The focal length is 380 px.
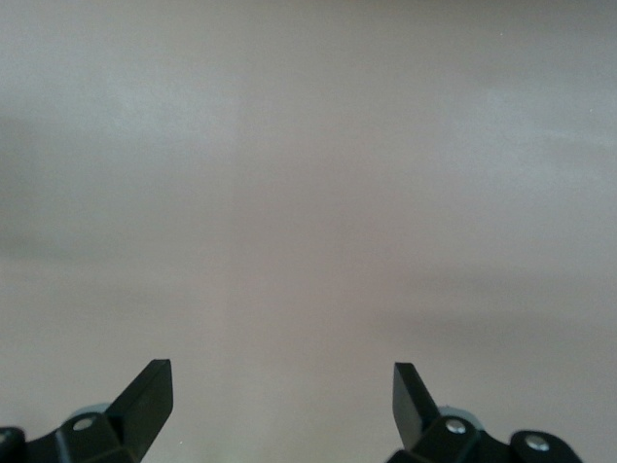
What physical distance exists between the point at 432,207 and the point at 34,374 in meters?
0.708

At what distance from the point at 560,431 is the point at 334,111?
637 millimetres

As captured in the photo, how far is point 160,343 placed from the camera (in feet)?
2.015

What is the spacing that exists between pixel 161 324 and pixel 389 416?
40.6cm

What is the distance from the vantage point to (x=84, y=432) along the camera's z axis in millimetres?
104

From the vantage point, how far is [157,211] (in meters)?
0.582

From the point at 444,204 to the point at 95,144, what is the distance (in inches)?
21.08

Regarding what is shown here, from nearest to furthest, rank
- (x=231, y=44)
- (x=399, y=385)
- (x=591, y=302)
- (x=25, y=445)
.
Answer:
(x=25, y=445), (x=399, y=385), (x=231, y=44), (x=591, y=302)

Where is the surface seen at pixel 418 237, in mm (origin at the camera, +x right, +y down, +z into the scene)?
(169, 10, 574)

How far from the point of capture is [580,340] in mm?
589

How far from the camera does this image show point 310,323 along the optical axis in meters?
0.600

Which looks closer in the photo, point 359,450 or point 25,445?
point 25,445

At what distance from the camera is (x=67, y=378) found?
62.9 centimetres

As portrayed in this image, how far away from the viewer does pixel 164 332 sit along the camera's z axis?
611 mm

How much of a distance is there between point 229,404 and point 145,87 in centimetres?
51.9

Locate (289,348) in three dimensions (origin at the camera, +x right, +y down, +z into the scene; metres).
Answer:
(-0.031, 0.190, 0.608)

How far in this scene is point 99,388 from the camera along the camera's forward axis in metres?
0.630

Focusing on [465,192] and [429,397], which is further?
[465,192]

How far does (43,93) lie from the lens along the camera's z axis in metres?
0.562

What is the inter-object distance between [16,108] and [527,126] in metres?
0.763

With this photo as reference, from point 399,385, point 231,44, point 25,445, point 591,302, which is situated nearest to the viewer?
point 25,445

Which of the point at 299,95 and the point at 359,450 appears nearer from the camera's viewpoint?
the point at 299,95

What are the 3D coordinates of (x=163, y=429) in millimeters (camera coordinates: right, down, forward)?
(-247, 338, 637)
